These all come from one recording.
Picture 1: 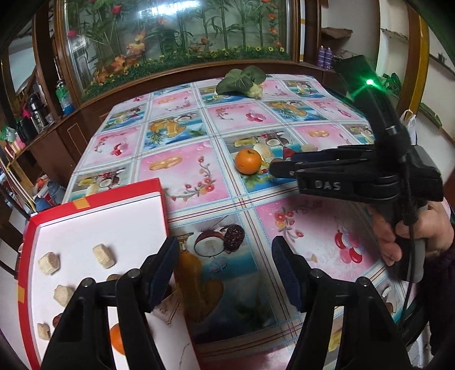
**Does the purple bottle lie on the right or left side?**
right

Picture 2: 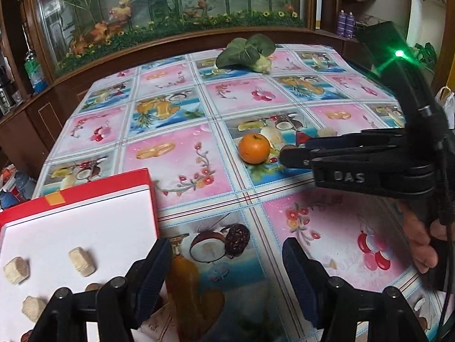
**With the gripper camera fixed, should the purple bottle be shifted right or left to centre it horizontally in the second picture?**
left

